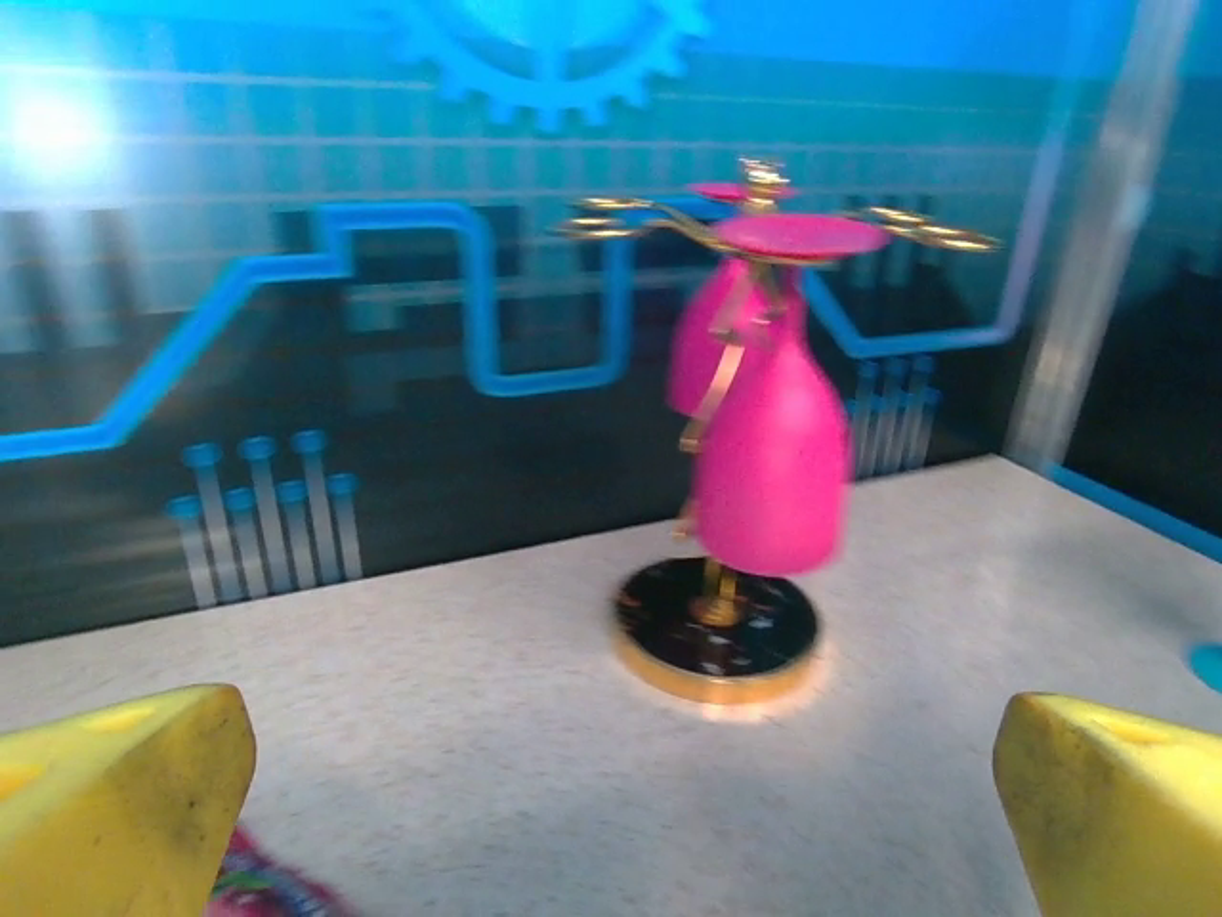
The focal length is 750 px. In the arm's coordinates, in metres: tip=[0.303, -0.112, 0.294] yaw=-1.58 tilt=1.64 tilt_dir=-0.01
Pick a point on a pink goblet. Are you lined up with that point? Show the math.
Pink goblet: at (760, 430)
Where the gripper would land, going straight down: below the picture
Gap right in the picture ≈ 0.071 m
Gap up in the picture ≈ 0.270 m
Picture right, in the arm's axes = (cos(yaw), sin(yaw)) = (cos(-1.58), sin(-1.58)) = (-0.009, -1.000)
Picture up, in the arm's axes = (-sin(yaw), cos(yaw)) = (1.000, -0.009)
Move = gap right × picture right + gap up × picture up = 0.071 × (-0.009, -1.000) + 0.270 × (1.000, -0.009) = (0.269, -0.073) m
Target = tip + move = (0.303, -0.112) + (0.269, -0.073) = (0.572, -0.185) m
Length of the move = √(0.269² + (-0.073)²) = 0.279 m
Lined up (within 0.02 m)? 0.279 ≥ 0.02, so no
